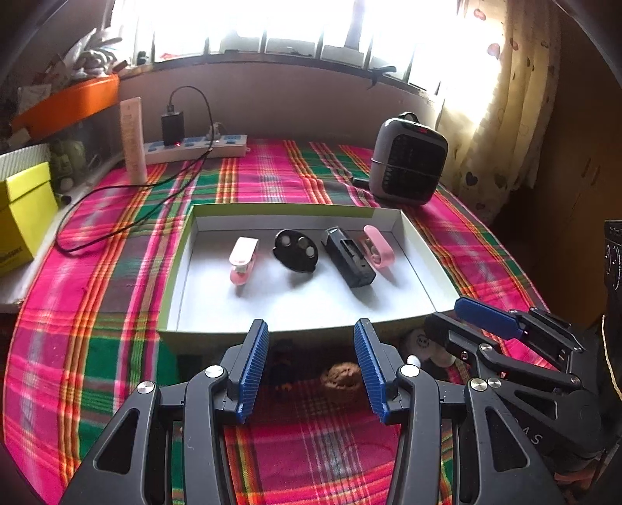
- the spot at pixel (x=194, y=239) camera depth: 23.1 cm.
- depth to the spot at pixel (x=313, y=190): 34.6 cm.
- range to the spot at pixel (x=248, y=309): 18.8 cm.
- the spot at pixel (x=194, y=239) to the spot at pixel (x=313, y=190) dist: 19.0 cm.
- which nearer the spot at pixel (x=470, y=232) or the spot at pixel (x=145, y=305): The spot at pixel (x=145, y=305).
- d(the spot at pixel (x=145, y=305), the spot at pixel (x=450, y=222)): 44.9 cm.
